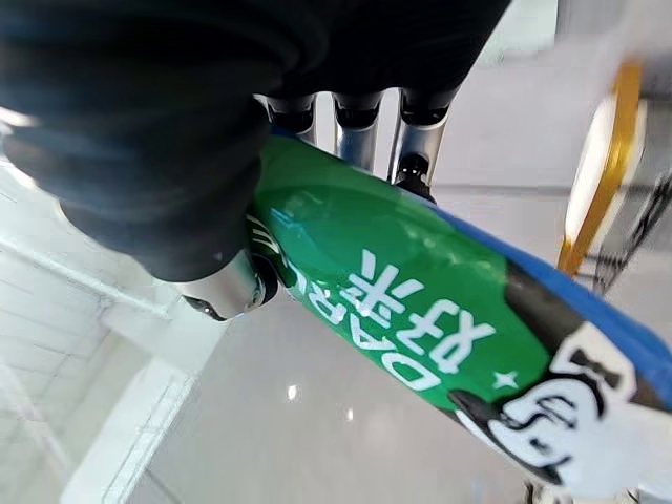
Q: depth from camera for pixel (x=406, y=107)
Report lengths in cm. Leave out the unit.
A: 11.4
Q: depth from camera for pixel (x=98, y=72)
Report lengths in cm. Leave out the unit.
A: 4.2
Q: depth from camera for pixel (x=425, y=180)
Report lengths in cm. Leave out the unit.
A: 13.2
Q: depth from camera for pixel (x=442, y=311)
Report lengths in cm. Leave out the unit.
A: 6.7
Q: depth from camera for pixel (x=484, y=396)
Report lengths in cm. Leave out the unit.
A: 6.7
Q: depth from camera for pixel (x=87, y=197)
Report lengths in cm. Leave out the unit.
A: 5.6
